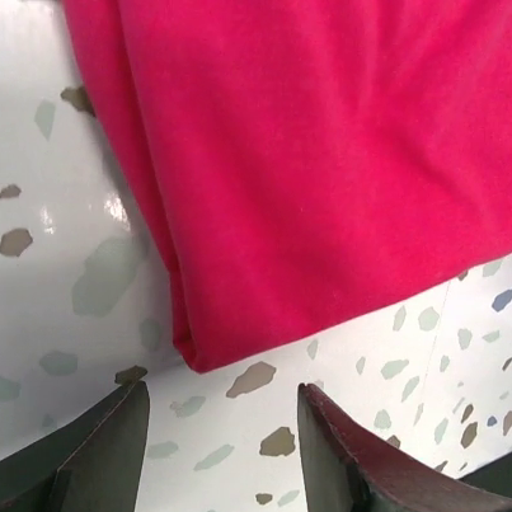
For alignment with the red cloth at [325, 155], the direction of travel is right.
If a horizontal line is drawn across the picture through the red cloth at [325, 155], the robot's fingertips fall below it.
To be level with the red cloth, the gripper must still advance 44 millimetres.
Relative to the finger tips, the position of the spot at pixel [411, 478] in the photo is lower.
